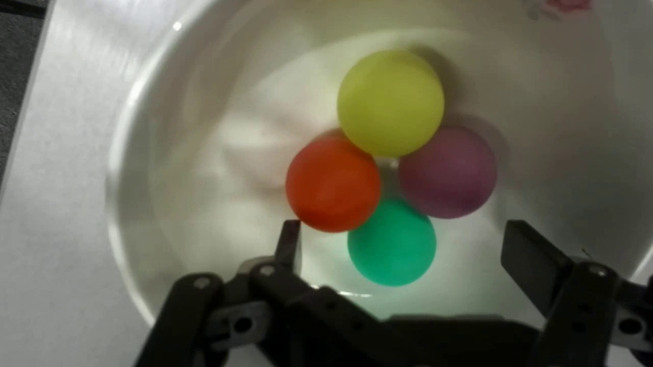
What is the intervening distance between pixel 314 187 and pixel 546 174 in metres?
0.098

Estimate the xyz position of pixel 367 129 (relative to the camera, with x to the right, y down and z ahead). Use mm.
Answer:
(14, -20, 134)

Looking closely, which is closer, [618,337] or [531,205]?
[618,337]

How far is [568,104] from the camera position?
0.455 feet

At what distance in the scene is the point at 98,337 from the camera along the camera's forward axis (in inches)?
8.72

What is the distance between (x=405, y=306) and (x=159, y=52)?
0.158m

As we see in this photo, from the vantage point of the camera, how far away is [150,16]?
148mm

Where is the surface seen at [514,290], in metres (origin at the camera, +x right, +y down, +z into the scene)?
(0.083, 0.047, 0.168)

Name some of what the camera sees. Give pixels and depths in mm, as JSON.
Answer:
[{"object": "bowl", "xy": [577, 97], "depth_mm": 134}, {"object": "green ball", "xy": [391, 243], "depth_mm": 158}, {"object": "red ball", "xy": [333, 182], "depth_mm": 141}, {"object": "purple ball", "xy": [447, 172], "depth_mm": 148}]

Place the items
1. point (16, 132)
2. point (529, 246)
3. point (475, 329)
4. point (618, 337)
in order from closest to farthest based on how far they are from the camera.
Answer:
1. point (475, 329)
2. point (618, 337)
3. point (529, 246)
4. point (16, 132)

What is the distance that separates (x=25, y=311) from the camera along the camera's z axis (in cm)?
20.7

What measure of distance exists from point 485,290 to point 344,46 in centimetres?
12.7

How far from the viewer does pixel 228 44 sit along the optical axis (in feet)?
0.333

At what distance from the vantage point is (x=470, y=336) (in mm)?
90

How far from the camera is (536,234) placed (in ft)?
0.455

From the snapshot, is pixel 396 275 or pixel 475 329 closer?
pixel 475 329

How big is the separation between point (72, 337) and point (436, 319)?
22.3cm

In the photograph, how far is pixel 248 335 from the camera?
0.116 m
